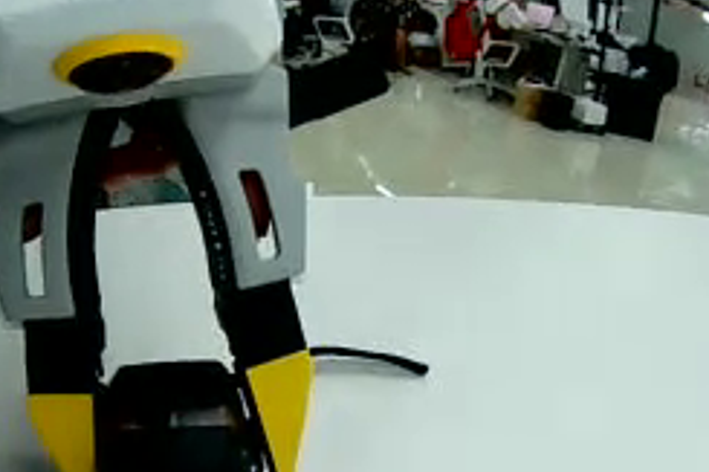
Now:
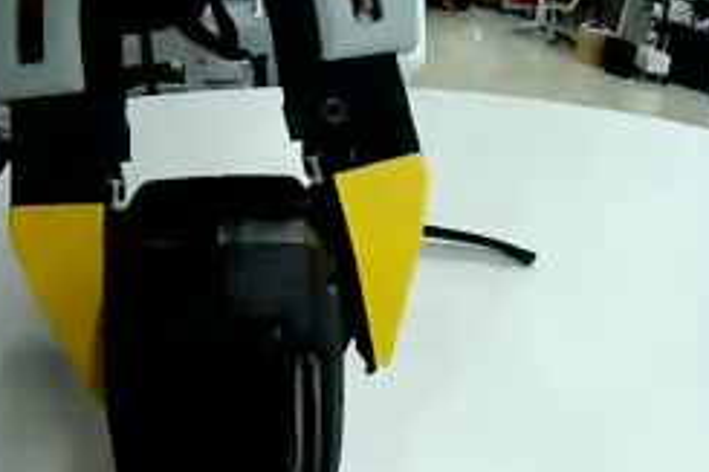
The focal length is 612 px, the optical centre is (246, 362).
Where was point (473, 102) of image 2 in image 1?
[389, 210]
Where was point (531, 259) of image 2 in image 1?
[427, 372]
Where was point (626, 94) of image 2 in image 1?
[562, 147]
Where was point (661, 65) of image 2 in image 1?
[597, 115]
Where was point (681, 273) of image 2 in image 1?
[564, 360]
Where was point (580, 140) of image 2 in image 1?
[487, 235]
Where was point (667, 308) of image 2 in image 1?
[545, 394]
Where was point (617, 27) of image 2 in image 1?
[554, 81]
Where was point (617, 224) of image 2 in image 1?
[510, 319]
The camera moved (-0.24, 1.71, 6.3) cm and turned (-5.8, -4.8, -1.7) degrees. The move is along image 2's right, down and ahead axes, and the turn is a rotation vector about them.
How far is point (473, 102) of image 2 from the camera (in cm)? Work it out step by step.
In image 1: (389, 210)
Lens distortion: too large to triangulate
Estimated depth ≈ 42.4 cm
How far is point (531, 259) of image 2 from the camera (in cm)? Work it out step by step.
In image 1: (427, 372)
Lens distortion: too large to triangulate
Estimated depth ≈ 24.7 cm
